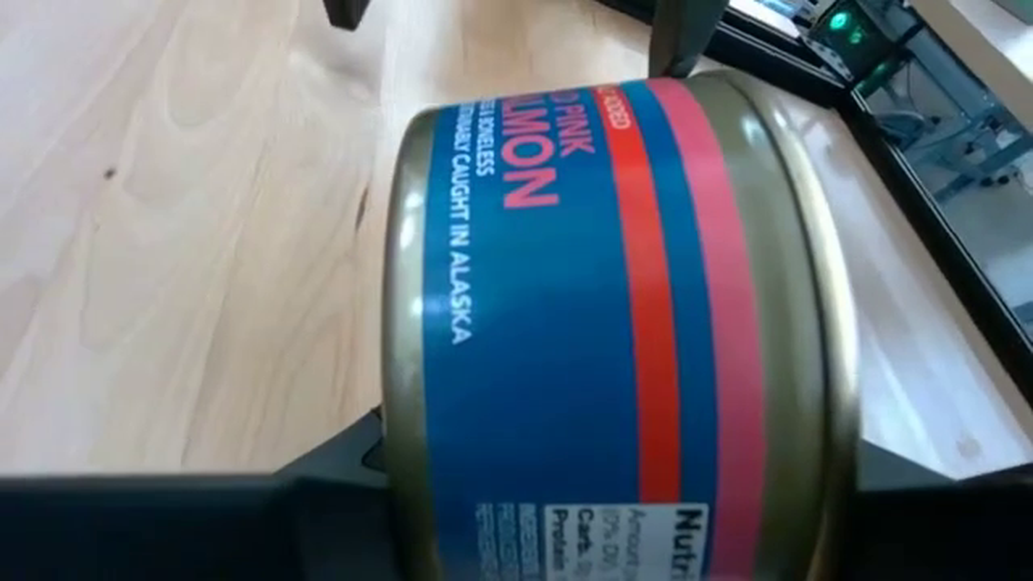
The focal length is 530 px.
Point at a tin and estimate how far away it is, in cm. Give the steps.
Pixel: (622, 344)
Opposite edges: (384, 328), (852, 324)
Size in the image = √((852 − 384)² + (328 − 324)²) = 468 px
Real size ≈ 5.6 cm
Depth = focal length × real size ÷ size in the image = 530 × 5.6 ÷ 468 = 6.3 cm
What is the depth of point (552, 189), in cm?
6.9
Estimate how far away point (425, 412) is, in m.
0.062
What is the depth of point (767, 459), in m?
0.060
